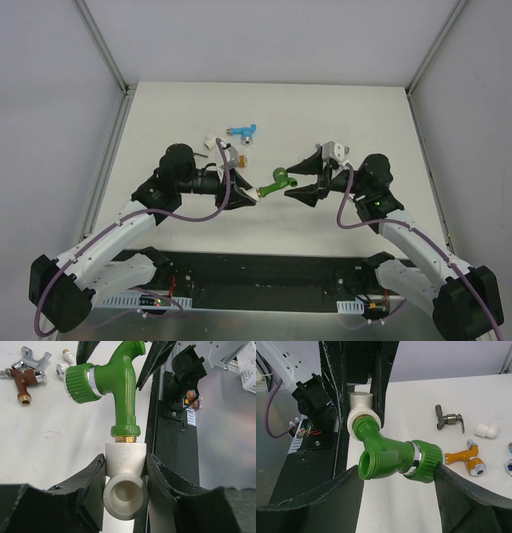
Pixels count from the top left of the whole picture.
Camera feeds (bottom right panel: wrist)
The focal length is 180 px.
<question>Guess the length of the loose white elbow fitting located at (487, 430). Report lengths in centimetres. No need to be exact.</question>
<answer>6 centimetres.</answer>
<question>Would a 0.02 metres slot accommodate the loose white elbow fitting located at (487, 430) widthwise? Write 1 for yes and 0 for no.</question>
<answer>0</answer>
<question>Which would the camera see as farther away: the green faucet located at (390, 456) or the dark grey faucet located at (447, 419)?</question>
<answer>The dark grey faucet.</answer>
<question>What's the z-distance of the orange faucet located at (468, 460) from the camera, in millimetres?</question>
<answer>418 millimetres.</answer>
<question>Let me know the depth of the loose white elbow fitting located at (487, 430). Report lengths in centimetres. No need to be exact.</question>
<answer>47 centimetres.</answer>
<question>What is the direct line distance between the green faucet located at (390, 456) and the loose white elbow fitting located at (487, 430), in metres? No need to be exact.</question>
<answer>0.43 metres.</answer>
